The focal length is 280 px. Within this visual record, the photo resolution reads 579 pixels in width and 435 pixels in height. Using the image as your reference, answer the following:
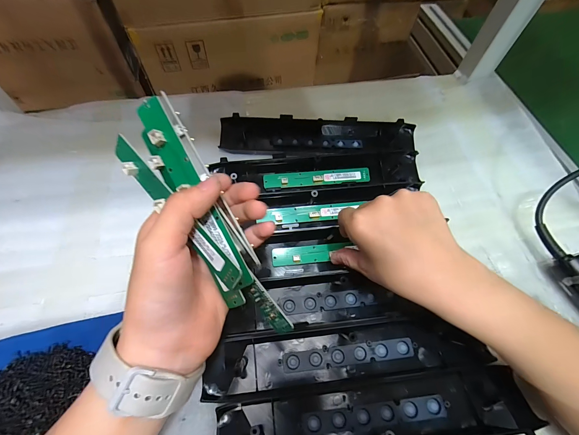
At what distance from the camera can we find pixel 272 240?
1.051ft

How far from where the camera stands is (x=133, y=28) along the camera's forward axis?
2.444 feet

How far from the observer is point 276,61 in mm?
924

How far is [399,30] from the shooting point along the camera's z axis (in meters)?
0.952

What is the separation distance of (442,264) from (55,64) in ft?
4.279

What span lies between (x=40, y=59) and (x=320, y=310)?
1242 mm

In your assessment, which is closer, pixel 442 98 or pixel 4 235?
pixel 4 235

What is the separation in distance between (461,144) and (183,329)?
434mm

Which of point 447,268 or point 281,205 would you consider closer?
point 447,268

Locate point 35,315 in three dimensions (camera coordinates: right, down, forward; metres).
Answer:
(-0.255, 0.098, 0.283)

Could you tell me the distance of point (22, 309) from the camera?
11.19 inches

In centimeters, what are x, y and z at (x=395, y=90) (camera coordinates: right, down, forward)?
(17.8, -21.2, 46.9)

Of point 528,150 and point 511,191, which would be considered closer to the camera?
point 511,191

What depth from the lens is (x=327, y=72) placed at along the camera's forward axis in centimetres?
102.5

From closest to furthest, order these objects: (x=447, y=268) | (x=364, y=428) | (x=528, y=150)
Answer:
(x=447, y=268) → (x=364, y=428) → (x=528, y=150)

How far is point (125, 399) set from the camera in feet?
0.468

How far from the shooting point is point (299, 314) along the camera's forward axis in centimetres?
29.1

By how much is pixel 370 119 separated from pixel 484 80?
0.227 metres

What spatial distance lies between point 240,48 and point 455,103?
67.6 centimetres

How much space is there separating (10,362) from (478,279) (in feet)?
1.335

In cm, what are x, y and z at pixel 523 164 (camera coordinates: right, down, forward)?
(33.2, -7.5, 40.1)

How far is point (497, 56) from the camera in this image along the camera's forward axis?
45.2 centimetres

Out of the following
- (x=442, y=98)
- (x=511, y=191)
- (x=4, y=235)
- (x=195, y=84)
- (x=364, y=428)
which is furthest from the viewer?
(x=195, y=84)
